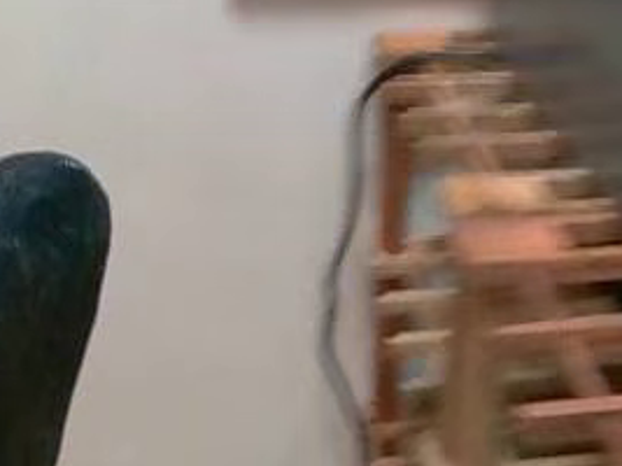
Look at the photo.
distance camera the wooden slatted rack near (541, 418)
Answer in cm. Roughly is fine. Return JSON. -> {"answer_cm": 39}
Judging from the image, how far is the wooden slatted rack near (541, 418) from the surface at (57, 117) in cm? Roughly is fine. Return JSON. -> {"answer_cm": 45}
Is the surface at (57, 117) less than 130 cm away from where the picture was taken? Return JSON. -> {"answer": true}
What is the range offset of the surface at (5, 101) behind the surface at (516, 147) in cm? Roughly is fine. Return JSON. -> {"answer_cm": 15}
